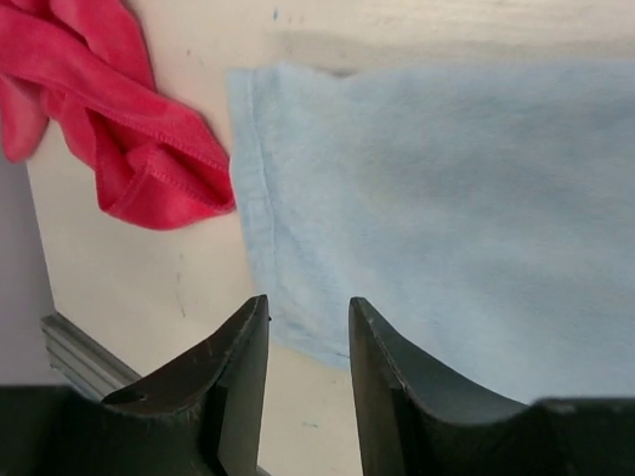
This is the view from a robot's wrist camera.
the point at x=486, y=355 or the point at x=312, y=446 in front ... the point at x=486, y=355
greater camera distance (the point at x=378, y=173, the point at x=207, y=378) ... the point at x=378, y=173
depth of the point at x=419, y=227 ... 24 cm
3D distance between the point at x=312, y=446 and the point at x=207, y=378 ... 30 cm
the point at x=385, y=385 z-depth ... 8 cm
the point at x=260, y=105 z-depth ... 23 cm
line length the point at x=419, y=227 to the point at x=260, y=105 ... 10 cm
